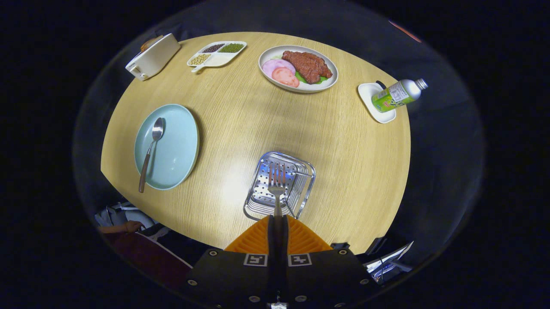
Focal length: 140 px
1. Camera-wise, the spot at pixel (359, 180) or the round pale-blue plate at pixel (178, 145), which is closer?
round pale-blue plate at pixel (178, 145)
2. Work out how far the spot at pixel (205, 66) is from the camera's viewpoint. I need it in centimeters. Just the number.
24.2
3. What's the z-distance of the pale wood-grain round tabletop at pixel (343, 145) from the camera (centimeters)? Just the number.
28.1
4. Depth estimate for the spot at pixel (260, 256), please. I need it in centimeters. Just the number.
6.5
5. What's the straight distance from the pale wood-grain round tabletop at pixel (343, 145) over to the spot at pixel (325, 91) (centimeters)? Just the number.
15.3
